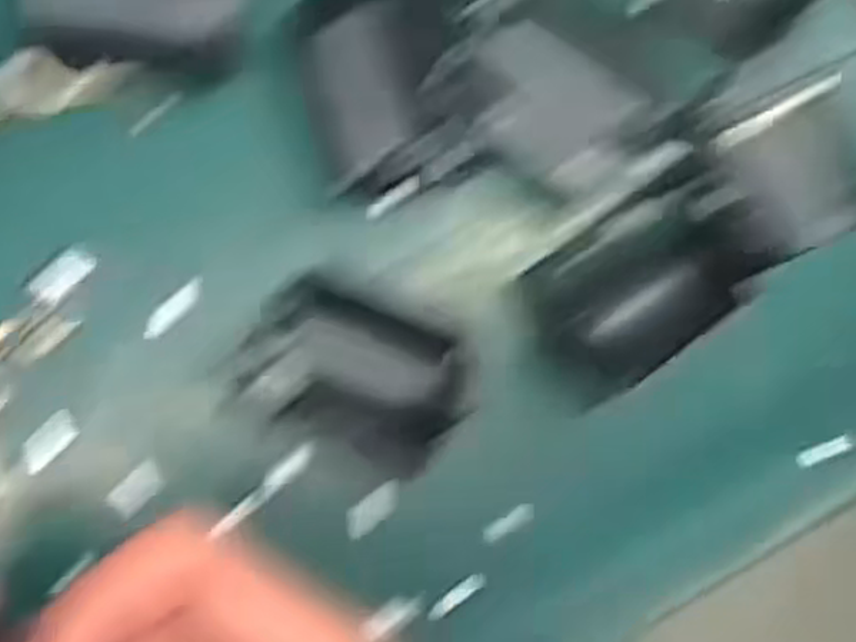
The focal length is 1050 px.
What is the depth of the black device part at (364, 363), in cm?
36.7
